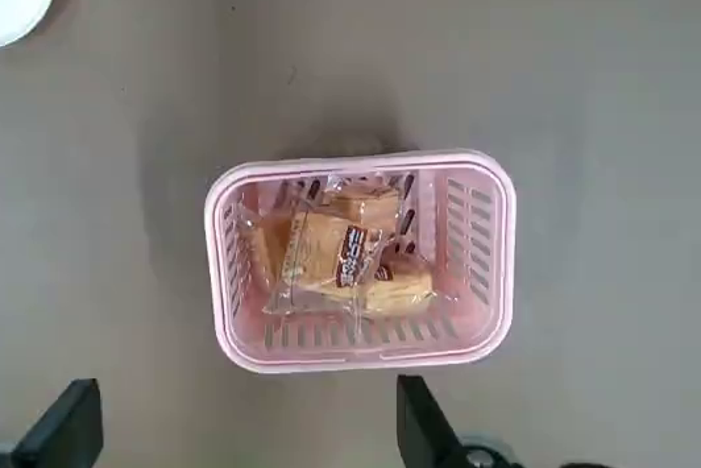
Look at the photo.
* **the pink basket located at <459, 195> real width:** 187 millimetres
